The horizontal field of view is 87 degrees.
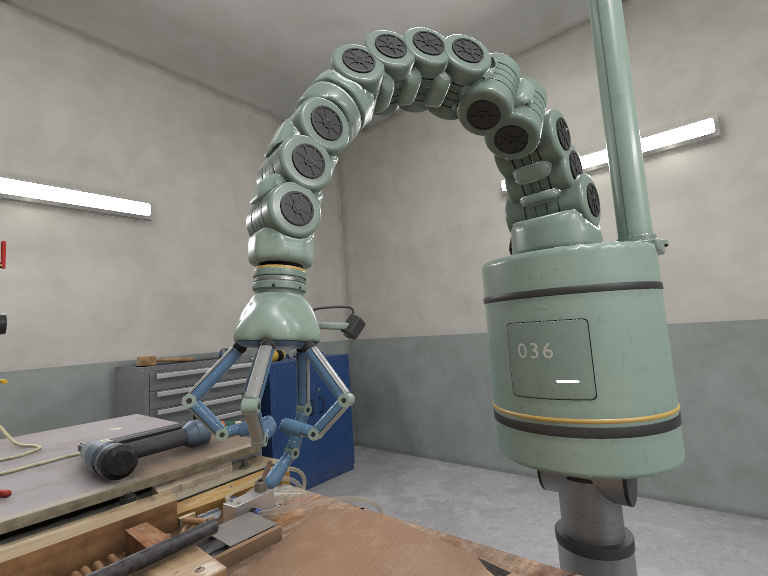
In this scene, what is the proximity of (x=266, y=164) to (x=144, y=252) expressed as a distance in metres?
2.56

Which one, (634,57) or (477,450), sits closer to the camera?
(634,57)

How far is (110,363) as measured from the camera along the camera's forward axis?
7.870ft

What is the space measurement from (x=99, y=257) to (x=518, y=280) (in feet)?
8.58

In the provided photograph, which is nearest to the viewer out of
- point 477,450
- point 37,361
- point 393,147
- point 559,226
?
point 559,226

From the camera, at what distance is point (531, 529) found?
2095 millimetres

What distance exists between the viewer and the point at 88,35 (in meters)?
2.49

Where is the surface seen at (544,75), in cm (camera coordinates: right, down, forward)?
(111.7, -147.8, 281.7)

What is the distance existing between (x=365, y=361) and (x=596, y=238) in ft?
10.72

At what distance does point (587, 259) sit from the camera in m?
0.60

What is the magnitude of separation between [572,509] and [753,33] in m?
2.77

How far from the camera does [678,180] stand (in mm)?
2311

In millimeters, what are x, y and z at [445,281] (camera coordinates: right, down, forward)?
(497, -53, 3272)

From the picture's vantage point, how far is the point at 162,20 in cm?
241.5

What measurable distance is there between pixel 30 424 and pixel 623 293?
2.74 m

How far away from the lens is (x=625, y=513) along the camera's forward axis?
2.19 metres

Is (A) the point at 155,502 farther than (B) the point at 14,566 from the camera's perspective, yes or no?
Yes

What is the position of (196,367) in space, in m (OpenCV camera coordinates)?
(-1.077, 0.457, 2.326)

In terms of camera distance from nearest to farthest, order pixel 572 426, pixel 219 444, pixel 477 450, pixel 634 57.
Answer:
pixel 572 426, pixel 219 444, pixel 634 57, pixel 477 450

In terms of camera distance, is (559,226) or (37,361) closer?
(559,226)

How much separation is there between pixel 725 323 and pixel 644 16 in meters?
1.87

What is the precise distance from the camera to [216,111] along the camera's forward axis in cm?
313.1

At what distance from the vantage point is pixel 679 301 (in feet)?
7.51
